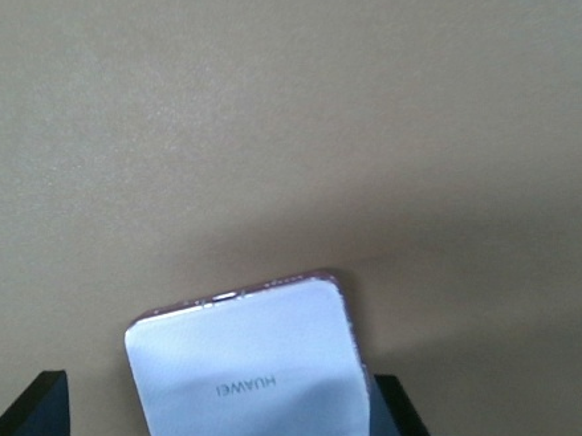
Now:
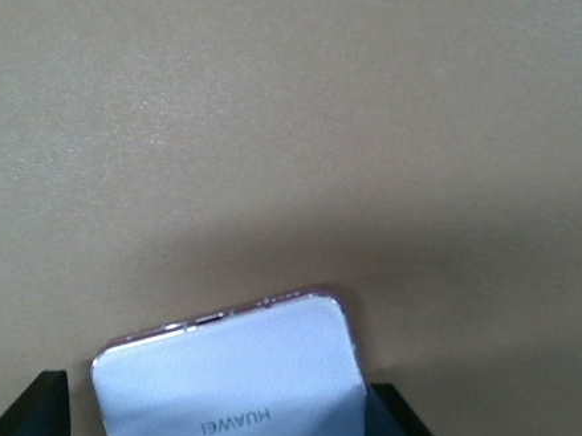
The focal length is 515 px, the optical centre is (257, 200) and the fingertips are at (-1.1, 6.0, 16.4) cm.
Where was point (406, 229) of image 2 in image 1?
[396, 217]
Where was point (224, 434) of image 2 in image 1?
[236, 396]
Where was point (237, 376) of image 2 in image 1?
[249, 347]
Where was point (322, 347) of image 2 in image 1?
[321, 324]
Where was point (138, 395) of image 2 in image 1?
[163, 360]
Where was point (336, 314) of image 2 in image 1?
[334, 296]
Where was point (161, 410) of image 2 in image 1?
[182, 373]
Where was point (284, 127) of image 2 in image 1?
[281, 129]
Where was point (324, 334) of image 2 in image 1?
[323, 313]
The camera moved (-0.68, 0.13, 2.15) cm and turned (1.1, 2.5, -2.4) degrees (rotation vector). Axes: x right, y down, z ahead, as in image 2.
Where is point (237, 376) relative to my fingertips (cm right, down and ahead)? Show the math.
Same point in image 1: (249, 347)
Lens distortion: small
With the camera's turn undone = (249, 347) rotated by (-1.1, -2.5, 2.4) degrees = (220, 357)
Parallax in y = 357 - 376 = -19 px
Pixels from centre = 357 - 200 = 157 px
Depth = (focal length * move down - pixels from centre * move ahead) / parallax = (515 * 0.13 - 157 * 2.15) / (-19) = (66.95 - 337.55) / (-19) = -270.6 / (-19) = 14.2 cm
Right of the camera = (x - centre x) * depth / focal length = (237 - 257) * 14.2 / 515 = -0.6 cm
Down from the camera = (y - centre y) * depth / focal length = (376 - 200) * 14.2 / 515 = 4.9 cm
Offset = (right, down, depth) - fingertips = (-0.6, 4.9, 14.2) - (-1.1, 6.0, 16.4) = (0.5, -1.1, -2.2) cm
Is that point where the fingertips would close? maybe
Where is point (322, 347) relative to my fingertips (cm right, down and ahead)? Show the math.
Same point in image 1: (321, 324)
Lens distortion: small
With the camera's turn undone = (321, 324) rotated by (-1.1, -2.5, 2.4) degrees = (293, 336)
Parallax in x = 293 - 322 = -29 px
Pixels from centre = 293 - 257 = 36 px
Depth = (focal length * move right - pixels from centre * move ahead) / parallax = (515 * (-0.68) - 36 * 2.15) / (-29) = (-350.2 - 77.4) / (-29) = -427.6 / (-29) = 14.7 cm
Right of the camera = (x - centre x) * depth / focal length = (322 - 257) * 14.7 / 515 = 1.9 cm
Down from the camera = (y - centre y) * depth / focal length = (347 - 200) * 14.7 / 515 = 4.2 cm
Offset = (right, down, depth) - fingertips = (1.9, 4.2, 14.7) - (-1.1, 6.0, 16.4) = (3.0, -1.8, -1.7) cm
Is that point where the fingertips would close? no
